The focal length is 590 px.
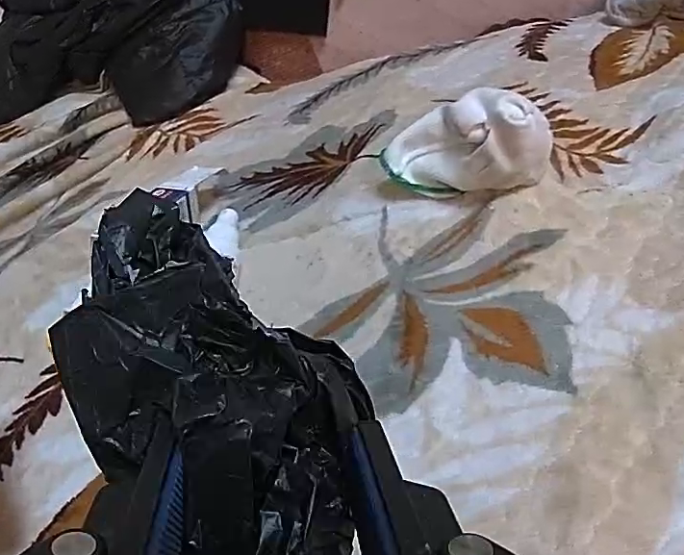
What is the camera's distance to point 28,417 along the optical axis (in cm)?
30.2

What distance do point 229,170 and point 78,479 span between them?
29.6cm

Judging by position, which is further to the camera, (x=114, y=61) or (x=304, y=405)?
(x=114, y=61)

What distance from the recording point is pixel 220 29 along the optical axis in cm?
60.4

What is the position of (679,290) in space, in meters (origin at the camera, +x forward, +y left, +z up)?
(0.255, -0.166, -0.006)

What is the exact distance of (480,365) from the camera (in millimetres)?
260

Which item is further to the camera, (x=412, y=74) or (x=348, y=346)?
(x=412, y=74)

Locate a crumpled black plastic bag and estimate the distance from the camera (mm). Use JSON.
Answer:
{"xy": [218, 416], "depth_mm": 108}

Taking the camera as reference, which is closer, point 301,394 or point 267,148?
point 301,394

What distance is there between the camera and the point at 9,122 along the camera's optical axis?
2.222ft

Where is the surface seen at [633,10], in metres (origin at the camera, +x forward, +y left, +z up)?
(0.502, -0.302, 0.265)

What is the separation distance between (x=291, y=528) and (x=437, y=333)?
0.604 feet

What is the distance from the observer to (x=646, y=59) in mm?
447

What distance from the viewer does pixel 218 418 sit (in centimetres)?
10.7

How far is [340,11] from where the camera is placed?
2.039ft

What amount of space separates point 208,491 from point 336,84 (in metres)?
0.531

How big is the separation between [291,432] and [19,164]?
624 mm

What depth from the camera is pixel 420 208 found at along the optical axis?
0.356 metres
